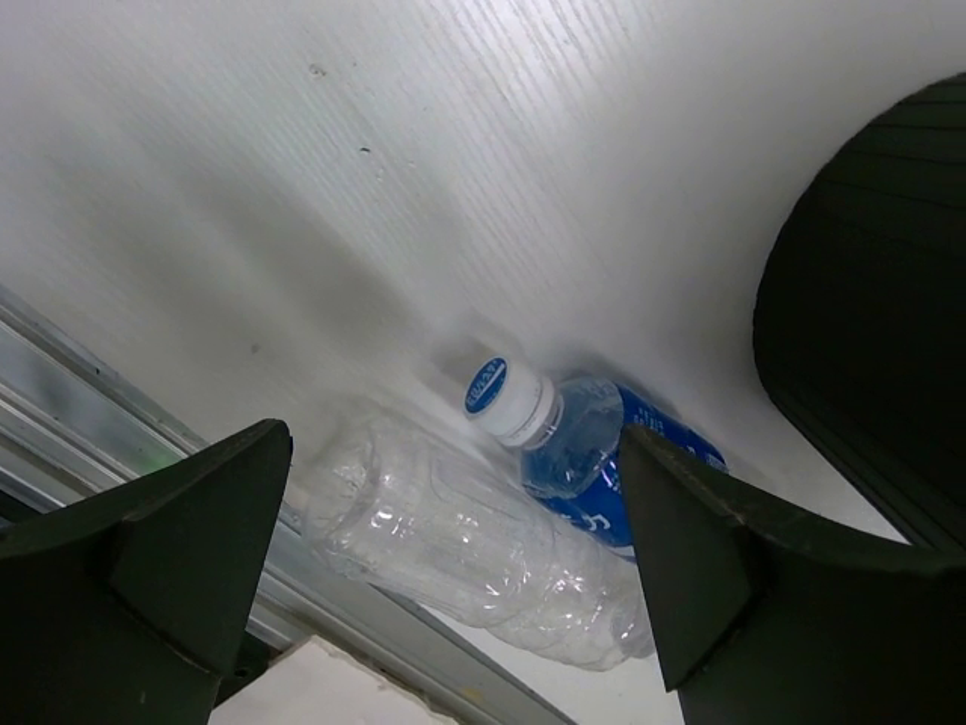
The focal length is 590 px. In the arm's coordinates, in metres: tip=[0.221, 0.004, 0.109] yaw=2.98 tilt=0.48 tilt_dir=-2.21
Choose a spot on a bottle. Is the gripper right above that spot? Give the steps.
Bottle: pixel (565, 426)
Spot straight below the gripper: (402, 302)
Gap right in the picture ≈ 0.061 m
Gap up in the picture ≈ -0.049 m
Picture right, in the arm's axes = (cos(yaw), sin(yaw)) = (cos(2.98), sin(2.98)) = (-0.987, 0.161)
Picture up, in the arm's axes = (-sin(yaw), cos(yaw)) = (-0.161, -0.987)
Move = gap right × picture right + gap up × picture up = 0.061 × (-0.987, 0.161) + (-0.049) × (-0.161, -0.987) = (-0.052, 0.058) m
New position = tip + move = (0.221, 0.004) + (-0.052, 0.058) = (0.169, 0.062) m
Distance to move = √((-0.052)² + 0.058²) = 0.078 m
Lined up (within 0.02 m)? 0.078 ≥ 0.02, so no
